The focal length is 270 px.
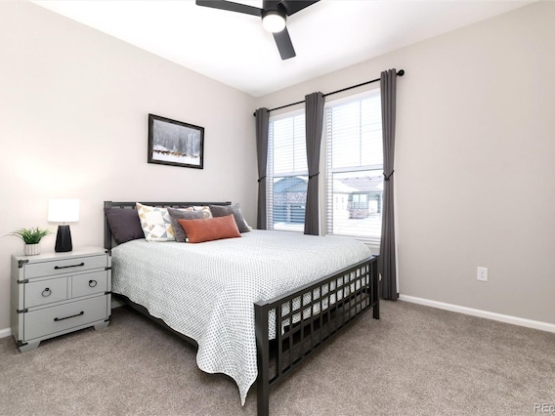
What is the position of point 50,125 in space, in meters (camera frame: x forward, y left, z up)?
(2.52, 2.07, 0.75)

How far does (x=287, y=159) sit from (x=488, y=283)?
2.90 metres

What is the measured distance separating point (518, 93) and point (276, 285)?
9.07 ft

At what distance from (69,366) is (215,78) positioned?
3607 mm

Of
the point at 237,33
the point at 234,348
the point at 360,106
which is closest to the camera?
the point at 234,348

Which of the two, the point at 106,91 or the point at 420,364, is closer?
the point at 420,364

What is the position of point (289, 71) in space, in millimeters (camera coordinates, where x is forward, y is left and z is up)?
(3640, -171, 1840)

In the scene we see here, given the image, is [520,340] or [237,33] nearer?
[520,340]

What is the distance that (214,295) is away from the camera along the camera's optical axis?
1.53 m

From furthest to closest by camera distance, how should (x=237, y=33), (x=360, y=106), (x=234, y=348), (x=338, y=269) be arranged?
(x=360, y=106) > (x=237, y=33) > (x=338, y=269) > (x=234, y=348)

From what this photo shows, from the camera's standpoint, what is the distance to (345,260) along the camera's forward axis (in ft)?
7.19

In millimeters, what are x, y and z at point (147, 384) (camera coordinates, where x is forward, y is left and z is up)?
(1628, 775, -1052)

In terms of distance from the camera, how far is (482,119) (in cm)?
255

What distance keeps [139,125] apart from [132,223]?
1.15 meters

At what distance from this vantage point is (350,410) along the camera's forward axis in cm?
139

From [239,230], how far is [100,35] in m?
2.52

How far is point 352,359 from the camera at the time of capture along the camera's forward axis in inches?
72.7

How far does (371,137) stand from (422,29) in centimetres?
116

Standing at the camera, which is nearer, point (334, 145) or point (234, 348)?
point (234, 348)

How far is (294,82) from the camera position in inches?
156

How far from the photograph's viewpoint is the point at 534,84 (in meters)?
2.30

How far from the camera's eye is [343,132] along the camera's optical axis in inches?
140

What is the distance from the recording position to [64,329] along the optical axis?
2.17 meters
